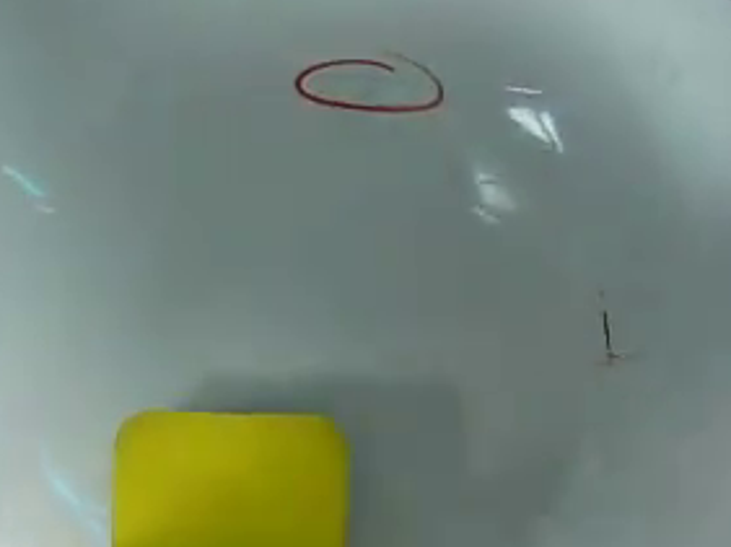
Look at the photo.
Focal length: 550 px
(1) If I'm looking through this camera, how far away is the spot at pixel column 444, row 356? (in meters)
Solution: I'd say 0.149 m.
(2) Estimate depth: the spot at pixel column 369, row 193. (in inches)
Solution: Depth: 6.4 in.
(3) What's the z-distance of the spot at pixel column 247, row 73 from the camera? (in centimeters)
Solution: Roughly 16.9 cm.
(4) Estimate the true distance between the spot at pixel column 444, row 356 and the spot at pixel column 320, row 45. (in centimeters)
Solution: Around 11.2 cm, point to point.
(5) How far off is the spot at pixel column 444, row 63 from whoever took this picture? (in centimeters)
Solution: The depth is 18.9 cm.
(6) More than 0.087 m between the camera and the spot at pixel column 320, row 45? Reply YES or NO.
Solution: YES
